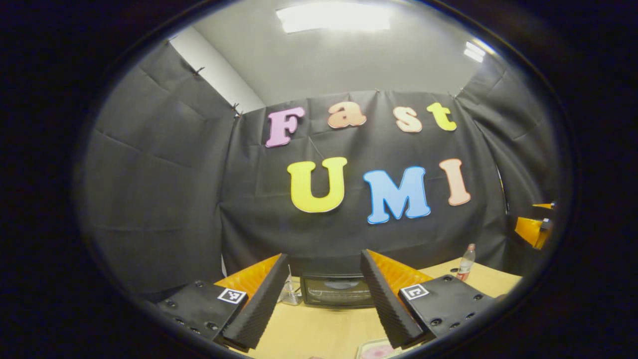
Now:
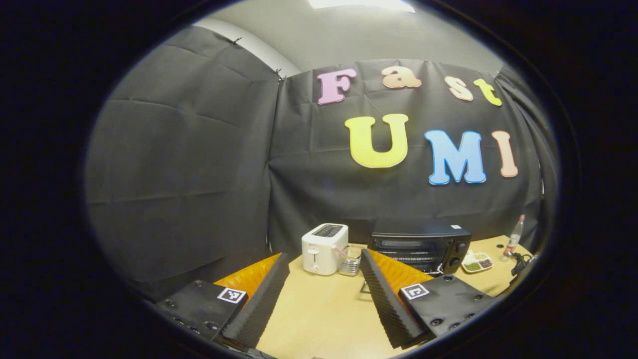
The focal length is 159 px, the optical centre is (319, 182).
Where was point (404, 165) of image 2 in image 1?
[342, 208]
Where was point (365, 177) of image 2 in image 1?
[306, 220]
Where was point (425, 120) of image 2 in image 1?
[366, 160]
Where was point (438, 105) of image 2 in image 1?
[381, 143]
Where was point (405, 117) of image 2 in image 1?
[344, 161]
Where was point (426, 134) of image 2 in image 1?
[365, 176]
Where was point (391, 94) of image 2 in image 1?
[334, 135]
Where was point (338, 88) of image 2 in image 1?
[285, 129]
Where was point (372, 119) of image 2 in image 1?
[312, 164]
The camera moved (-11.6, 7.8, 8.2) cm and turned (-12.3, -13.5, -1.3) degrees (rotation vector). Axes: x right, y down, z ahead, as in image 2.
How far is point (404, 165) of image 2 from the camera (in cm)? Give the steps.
Same point in image 1: (342, 208)
Lens distortion: too large to triangulate
Depth by eye ≈ 72.3 cm
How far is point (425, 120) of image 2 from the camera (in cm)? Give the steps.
Same point in image 1: (366, 160)
Lens distortion: too large to triangulate
Depth by eye ≈ 68.6 cm
